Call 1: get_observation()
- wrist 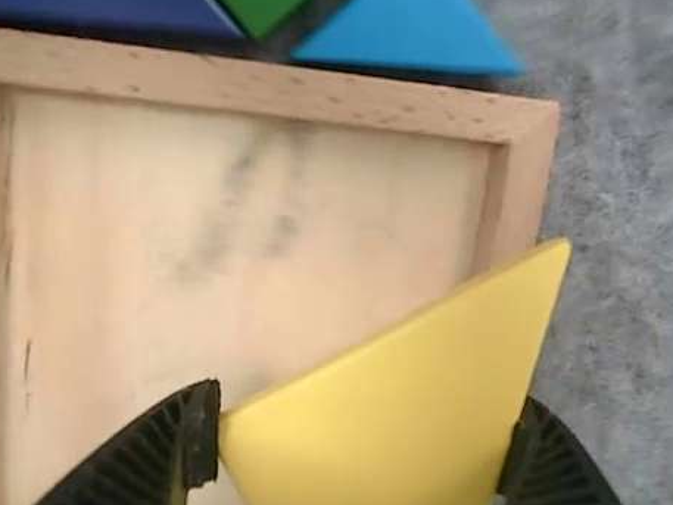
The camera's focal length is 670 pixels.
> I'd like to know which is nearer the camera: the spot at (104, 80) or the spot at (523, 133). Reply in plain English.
The spot at (104, 80) is the nearer one.
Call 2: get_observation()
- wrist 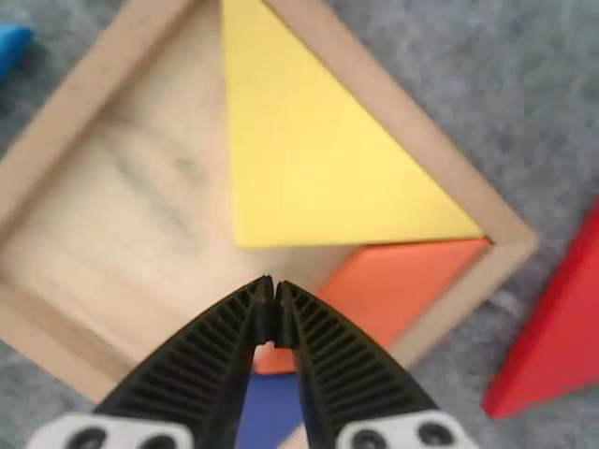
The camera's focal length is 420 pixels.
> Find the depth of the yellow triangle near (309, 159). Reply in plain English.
113 millimetres, roughly.
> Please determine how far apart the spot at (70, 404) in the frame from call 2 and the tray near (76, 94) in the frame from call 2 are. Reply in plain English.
Roughly 95 millimetres in a straight line.
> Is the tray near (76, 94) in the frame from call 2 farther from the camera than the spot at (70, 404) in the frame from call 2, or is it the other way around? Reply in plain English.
The farther one is the spot at (70, 404) in the frame from call 2.
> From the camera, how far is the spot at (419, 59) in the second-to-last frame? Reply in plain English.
About 130 millimetres.
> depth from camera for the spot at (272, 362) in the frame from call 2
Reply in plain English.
It's about 123 millimetres away.
